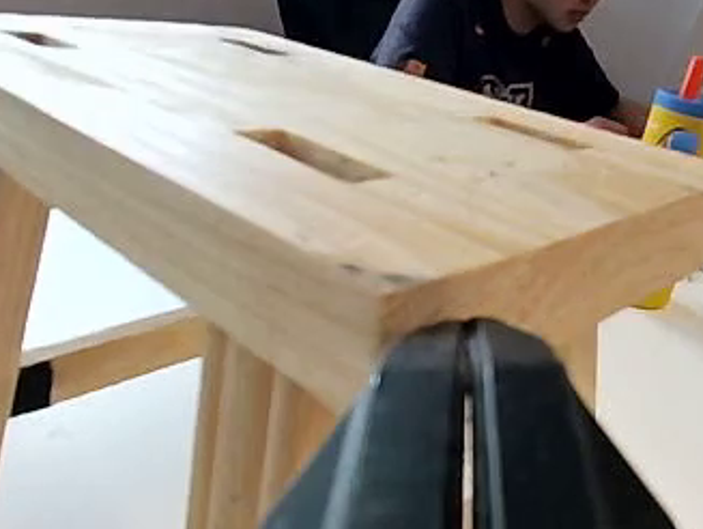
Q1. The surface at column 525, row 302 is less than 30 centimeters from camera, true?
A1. yes

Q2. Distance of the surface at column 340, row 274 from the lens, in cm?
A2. 10.0

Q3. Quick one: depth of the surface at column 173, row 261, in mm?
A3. 134

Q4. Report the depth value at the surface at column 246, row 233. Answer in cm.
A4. 11.4

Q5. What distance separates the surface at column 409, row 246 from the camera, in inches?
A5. 4.3

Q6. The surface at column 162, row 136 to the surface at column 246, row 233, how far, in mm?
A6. 50

